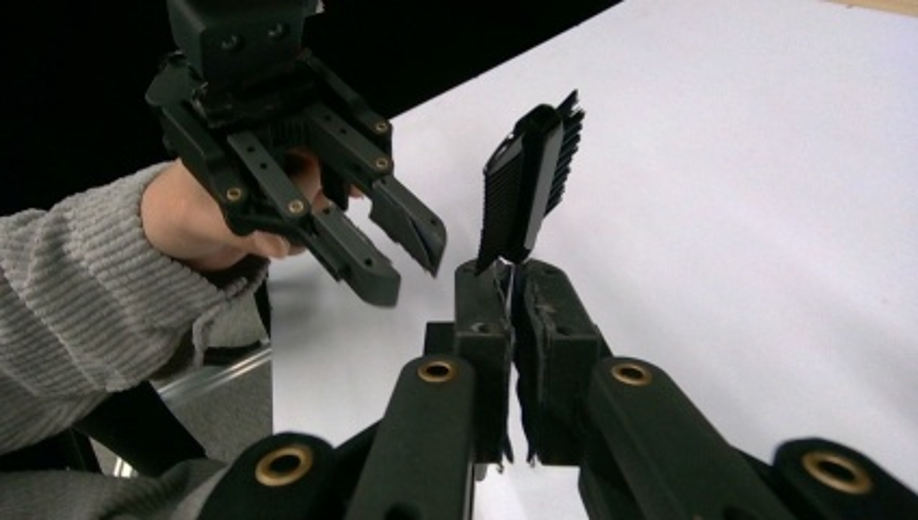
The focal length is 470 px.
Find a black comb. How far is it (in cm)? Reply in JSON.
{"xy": [531, 183], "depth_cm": 8.4}
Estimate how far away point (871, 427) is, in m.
0.173
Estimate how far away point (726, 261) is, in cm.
24.4
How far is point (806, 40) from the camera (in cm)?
34.7
